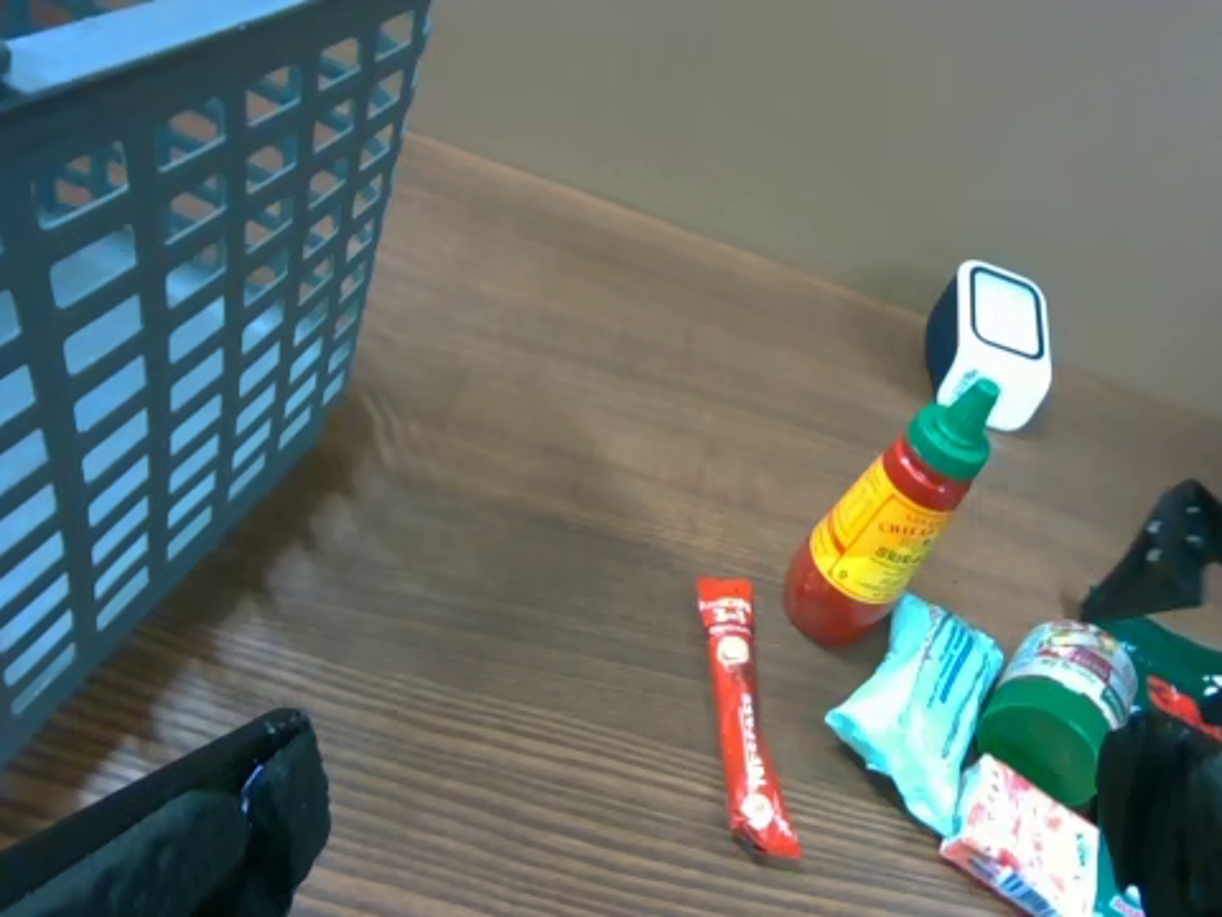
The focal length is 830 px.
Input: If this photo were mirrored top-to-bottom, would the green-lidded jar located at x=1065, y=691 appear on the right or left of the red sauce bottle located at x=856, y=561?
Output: right
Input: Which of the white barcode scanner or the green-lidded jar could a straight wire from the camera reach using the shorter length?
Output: the green-lidded jar
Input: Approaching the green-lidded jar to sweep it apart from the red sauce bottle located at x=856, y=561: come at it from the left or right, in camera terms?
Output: left
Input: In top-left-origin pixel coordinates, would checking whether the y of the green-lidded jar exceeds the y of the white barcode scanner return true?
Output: yes
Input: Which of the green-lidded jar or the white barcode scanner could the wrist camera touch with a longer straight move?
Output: the white barcode scanner
